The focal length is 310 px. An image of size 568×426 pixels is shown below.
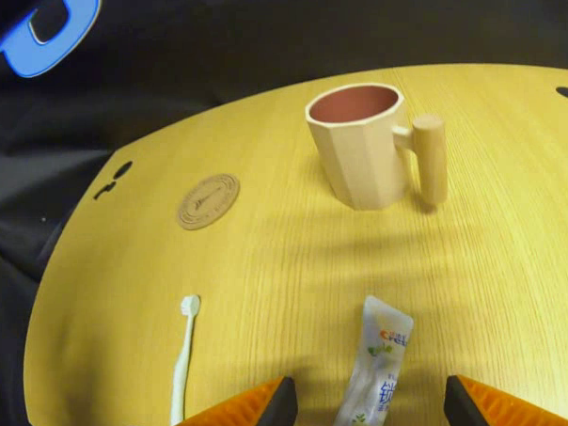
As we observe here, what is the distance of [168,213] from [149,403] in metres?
0.279

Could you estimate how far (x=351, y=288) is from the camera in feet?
0.755

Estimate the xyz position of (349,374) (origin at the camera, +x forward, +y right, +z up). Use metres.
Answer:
(0.183, 0.040, -0.130)

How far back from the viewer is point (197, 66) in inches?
19.22

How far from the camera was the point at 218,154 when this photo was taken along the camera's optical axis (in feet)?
1.512

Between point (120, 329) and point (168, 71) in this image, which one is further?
point (168, 71)

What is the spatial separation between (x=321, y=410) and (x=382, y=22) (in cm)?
55.8

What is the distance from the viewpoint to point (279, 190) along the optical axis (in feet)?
1.133

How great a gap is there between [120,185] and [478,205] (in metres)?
0.602

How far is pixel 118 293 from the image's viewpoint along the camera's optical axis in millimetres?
357

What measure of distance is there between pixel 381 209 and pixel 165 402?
301 mm

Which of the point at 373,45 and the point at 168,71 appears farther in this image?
the point at 168,71

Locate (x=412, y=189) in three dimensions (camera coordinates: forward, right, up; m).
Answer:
(0.268, 0.120, 0.028)

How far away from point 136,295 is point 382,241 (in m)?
0.302

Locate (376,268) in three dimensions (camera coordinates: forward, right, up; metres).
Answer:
(0.232, 0.074, -0.051)

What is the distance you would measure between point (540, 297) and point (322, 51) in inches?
19.82

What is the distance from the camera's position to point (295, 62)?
480mm

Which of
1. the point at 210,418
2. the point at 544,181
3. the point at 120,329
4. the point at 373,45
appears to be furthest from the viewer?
the point at 373,45

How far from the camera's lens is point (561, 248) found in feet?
0.545

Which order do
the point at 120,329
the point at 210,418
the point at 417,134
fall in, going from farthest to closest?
the point at 120,329 > the point at 417,134 > the point at 210,418

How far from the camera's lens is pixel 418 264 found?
217 millimetres

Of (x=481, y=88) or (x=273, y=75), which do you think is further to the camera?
(x=273, y=75)

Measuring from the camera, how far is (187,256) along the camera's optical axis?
0.338 meters
